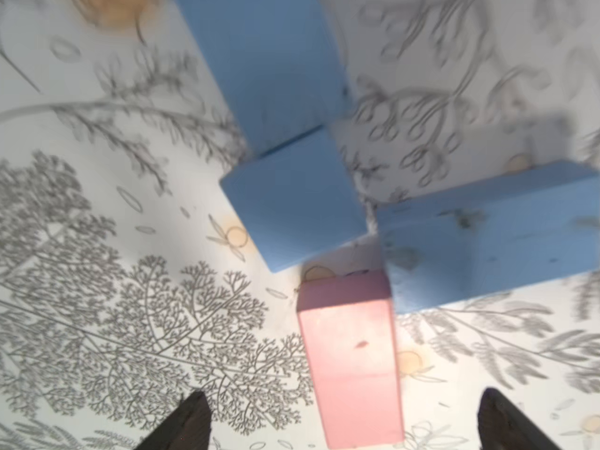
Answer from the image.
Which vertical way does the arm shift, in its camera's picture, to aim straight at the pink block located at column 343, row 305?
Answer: up
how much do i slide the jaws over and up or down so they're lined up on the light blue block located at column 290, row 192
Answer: left: 13 millimeters, then up: 58 millimeters
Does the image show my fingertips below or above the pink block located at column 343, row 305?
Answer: below
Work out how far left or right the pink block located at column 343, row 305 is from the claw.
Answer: right: 1 millimeter
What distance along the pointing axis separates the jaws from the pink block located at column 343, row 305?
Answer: 13 millimeters
